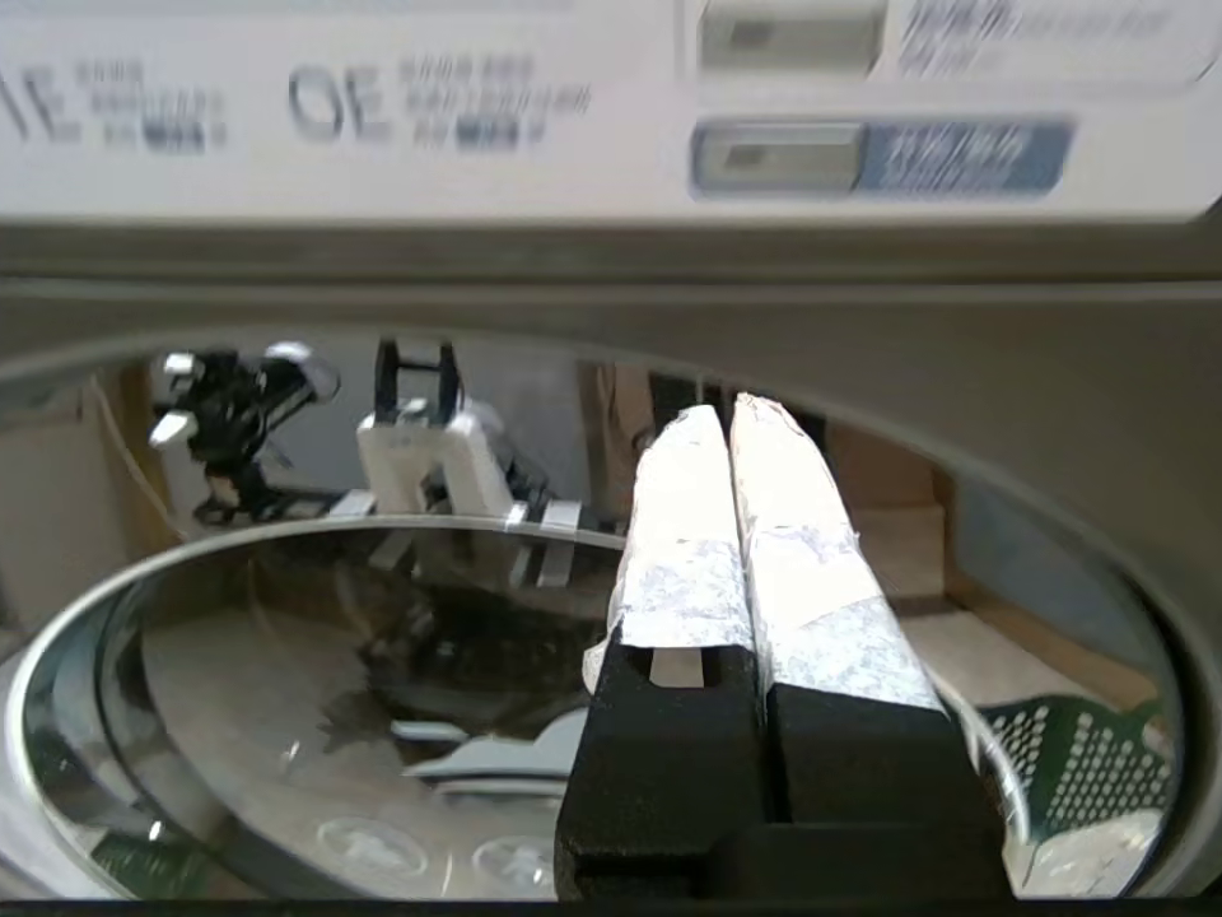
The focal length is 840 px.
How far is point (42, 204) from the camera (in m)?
0.166
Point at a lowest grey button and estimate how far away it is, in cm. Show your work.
Pixel: (754, 157)
Edges: (695, 157), (862, 157)
Apparent size = 862 - 695 = 167 px
Actual size ≈ 3.1 cm
Distance from the camera = focal length · actual size / apparent size = 840 · 3.1 / 167 = 15.6 cm
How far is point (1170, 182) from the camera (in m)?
0.157
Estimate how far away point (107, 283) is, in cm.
17.8
